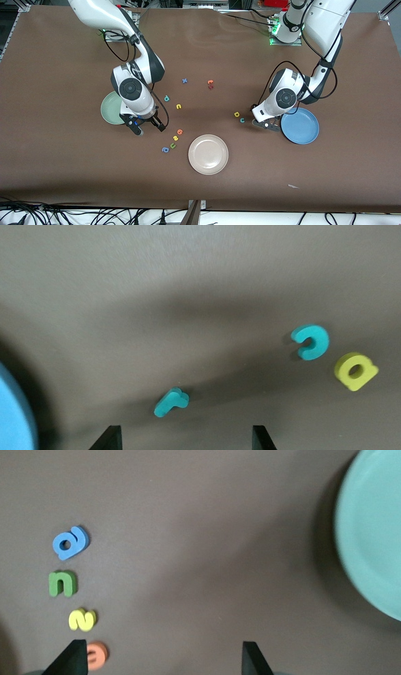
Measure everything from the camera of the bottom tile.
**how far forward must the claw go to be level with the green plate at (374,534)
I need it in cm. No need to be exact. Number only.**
9

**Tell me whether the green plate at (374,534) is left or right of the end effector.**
right

